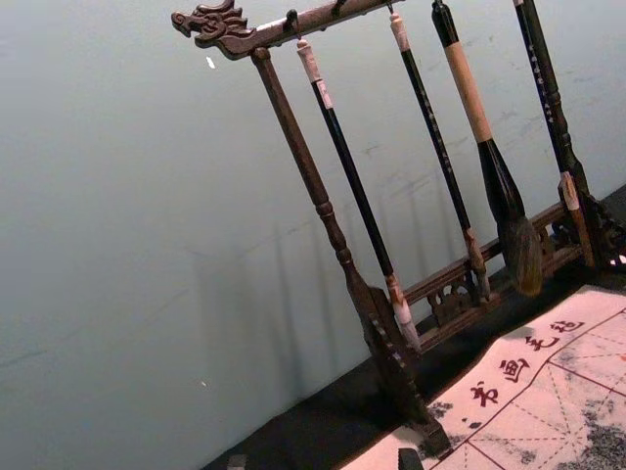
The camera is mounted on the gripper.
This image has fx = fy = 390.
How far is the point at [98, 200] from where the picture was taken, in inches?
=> 13.5 in.
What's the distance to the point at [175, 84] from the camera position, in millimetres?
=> 358 mm.
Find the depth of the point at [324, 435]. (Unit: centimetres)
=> 33.7 cm.
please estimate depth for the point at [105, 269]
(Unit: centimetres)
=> 34.8 cm.
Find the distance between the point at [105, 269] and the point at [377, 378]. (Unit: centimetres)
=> 27.4 cm.
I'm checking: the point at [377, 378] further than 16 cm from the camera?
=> Yep.
